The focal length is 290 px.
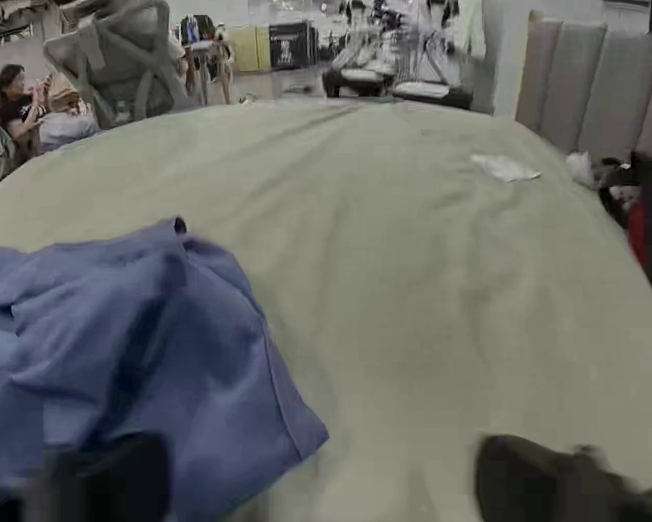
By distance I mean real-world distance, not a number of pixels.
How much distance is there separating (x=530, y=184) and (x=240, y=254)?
40.0 cm

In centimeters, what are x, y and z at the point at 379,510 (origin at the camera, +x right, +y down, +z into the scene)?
(2.5, 11.2, 9.9)

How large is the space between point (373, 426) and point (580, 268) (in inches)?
10.28

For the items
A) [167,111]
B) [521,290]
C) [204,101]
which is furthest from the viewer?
[204,101]

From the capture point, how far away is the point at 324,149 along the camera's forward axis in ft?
1.383

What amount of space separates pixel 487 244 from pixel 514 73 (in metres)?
2.887

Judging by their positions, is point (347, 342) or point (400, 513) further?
point (347, 342)

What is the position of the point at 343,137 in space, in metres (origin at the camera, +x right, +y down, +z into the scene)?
(0.028, -0.207, 0.466)

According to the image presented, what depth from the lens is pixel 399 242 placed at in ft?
0.807

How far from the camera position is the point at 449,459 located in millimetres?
116

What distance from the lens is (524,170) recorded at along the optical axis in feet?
1.290

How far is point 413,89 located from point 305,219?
8.691ft

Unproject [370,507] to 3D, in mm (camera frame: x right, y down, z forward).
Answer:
(21, 111, 101)

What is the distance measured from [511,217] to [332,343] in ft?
0.829

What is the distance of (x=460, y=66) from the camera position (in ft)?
7.875

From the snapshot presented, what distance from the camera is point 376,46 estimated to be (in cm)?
295.2

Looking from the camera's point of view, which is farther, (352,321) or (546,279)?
(546,279)

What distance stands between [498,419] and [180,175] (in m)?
0.438

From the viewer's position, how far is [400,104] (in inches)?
28.51

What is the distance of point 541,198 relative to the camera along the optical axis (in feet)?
1.070

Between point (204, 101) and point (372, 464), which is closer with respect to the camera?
point (372, 464)

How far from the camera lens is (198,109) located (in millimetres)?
805

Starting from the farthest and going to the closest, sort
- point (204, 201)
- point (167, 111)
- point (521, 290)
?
point (167, 111), point (204, 201), point (521, 290)
